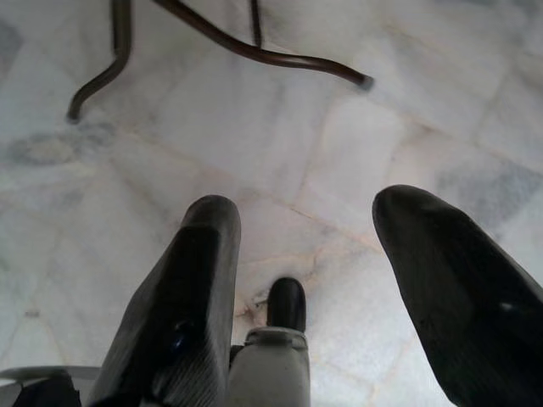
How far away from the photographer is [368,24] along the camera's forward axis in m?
0.671

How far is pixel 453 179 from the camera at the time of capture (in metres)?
0.620

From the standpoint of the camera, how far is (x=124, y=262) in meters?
0.678

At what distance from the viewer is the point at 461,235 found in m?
0.068

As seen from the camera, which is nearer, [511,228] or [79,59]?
[511,228]

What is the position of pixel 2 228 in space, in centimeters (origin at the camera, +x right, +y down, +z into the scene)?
(-57.6, 5.8, 72.9)

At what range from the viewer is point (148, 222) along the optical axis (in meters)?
0.681

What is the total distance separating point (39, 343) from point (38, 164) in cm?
37.3

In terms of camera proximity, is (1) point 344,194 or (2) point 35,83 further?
(2) point 35,83

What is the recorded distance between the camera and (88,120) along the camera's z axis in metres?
0.742

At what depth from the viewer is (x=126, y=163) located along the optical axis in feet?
2.308

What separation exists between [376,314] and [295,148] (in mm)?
338

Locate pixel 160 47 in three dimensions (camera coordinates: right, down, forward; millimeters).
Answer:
(-248, -344, 762)

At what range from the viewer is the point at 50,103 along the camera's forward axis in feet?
2.553

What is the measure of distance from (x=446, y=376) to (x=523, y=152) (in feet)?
2.262

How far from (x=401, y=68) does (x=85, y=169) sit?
67.0 cm

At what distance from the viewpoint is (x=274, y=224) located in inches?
25.78

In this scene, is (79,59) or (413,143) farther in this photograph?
(79,59)

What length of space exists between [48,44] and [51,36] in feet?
0.068

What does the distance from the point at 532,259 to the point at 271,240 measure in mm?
456

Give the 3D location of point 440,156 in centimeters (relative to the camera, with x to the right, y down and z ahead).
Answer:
(31.0, -8.2, 62.7)
